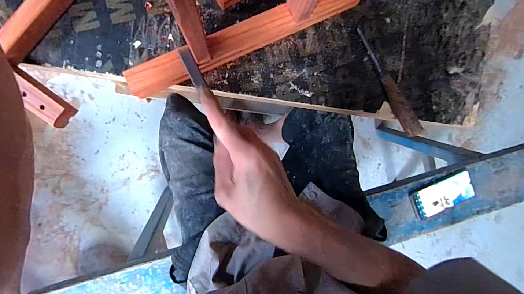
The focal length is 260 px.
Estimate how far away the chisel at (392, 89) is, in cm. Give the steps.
Opposite edges: (356, 31), (420, 133)
Physical size parallel to the image plane: about 17.7 cm
Size in pixels = sqrt((420 - 356)^2 + (133 - 31)^2) = 120 px
Distance = focal length * physical size / size in pixels = 260 * 17.7 / 120 = 38.4 cm
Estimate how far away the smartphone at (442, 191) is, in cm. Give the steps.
Opposite edges: (414, 207), (471, 180)
Physical size parallel to the image plane: about 16.5 cm
Size in pixels = sqrt((471 - 414)^2 + (207 - 180)^2) = 63 px
Distance = focal length * physical size / size in pixels = 260 * 16.5 / 63 = 68.1 cm
